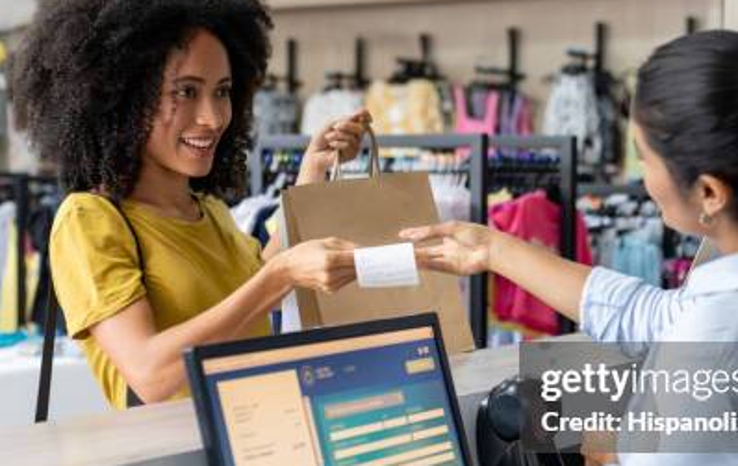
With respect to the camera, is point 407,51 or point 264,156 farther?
point 407,51

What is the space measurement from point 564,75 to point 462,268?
6.56 m

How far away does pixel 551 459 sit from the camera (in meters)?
2.06

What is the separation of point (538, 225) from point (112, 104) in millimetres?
2915

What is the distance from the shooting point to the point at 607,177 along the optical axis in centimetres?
820

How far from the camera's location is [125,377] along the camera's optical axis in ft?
6.92

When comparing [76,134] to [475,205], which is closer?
[76,134]

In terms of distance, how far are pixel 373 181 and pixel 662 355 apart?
3.32ft

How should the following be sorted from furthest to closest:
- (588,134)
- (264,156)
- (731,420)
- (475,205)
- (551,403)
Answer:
(588,134) > (264,156) > (475,205) > (551,403) > (731,420)

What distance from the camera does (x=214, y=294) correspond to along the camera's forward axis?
7.55 feet

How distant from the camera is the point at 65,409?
5331mm

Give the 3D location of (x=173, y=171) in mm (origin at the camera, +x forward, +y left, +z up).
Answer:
(2384, 346, 108)

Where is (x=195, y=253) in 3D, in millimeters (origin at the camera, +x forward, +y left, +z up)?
(2331, 300, -36)

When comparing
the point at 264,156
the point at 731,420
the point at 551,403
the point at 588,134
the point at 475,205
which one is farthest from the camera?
the point at 588,134

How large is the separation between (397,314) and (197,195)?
0.44 metres

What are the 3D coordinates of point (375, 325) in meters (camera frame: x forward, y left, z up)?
(1.83, -0.01, -0.13)

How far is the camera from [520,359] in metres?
2.27

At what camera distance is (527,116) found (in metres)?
8.51

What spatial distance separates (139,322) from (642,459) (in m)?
0.94

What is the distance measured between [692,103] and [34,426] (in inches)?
38.9

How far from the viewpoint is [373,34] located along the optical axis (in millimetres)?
9315

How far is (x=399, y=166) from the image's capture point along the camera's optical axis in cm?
514

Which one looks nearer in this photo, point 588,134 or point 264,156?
point 264,156
